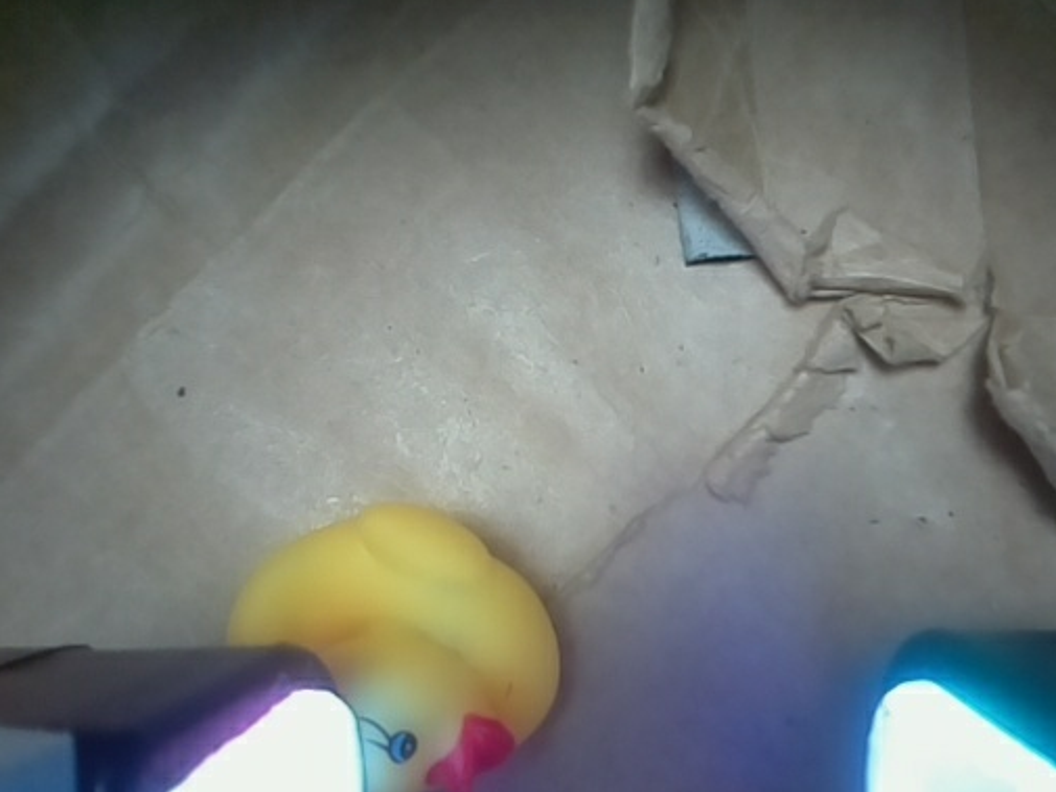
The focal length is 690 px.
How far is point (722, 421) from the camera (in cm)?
8.7
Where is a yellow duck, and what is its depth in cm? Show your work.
Position in the image: (433, 640)
Endpoints: (312, 533), (503, 761)
Apparent size = sqrt((503 - 312)**2 + (761 - 533)**2) = 297 px
Real size ~ 3.4 cm
Distance from the camera = focal length * real size / apparent size = 690 * 3.4 / 297 = 7.9 cm
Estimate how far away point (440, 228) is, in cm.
9.0
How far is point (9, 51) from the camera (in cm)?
7.8
